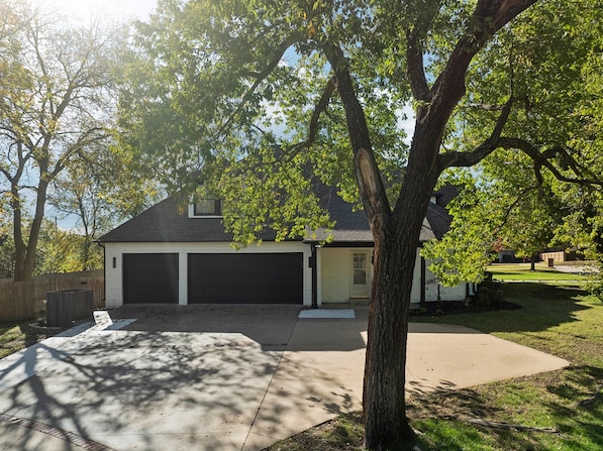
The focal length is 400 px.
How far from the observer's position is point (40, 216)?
15575 mm

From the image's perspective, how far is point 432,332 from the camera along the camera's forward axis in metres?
10.2

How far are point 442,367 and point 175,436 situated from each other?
4794 millimetres

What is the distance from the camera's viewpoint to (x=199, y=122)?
18.3 ft

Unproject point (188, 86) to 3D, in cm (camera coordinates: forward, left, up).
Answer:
(550, 154, 190)

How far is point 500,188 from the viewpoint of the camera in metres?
8.43

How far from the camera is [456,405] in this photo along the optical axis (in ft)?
18.0

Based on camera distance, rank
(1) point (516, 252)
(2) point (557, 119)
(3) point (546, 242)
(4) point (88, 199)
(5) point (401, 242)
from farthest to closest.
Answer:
(4) point (88, 199)
(3) point (546, 242)
(1) point (516, 252)
(2) point (557, 119)
(5) point (401, 242)

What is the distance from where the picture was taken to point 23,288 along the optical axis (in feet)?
42.9

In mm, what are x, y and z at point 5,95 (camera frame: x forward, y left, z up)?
(8325, 6134, 2699)

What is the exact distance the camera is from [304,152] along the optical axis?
8165 mm

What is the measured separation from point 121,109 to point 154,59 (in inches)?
37.9

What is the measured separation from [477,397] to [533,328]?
19.4 ft

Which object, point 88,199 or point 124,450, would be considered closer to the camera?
point 124,450

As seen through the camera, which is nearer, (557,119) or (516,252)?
(557,119)

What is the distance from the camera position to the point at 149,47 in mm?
5731

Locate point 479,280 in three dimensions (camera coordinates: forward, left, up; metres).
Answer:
(8.26, -3.61, -1.13)

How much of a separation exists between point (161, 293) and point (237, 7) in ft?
39.4

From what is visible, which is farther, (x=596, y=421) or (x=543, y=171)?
(x=543, y=171)

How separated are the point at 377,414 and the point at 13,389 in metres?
5.84

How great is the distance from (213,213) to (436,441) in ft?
41.3

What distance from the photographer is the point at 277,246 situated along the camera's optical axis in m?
14.6

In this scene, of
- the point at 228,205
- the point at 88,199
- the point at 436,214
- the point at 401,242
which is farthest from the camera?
the point at 88,199
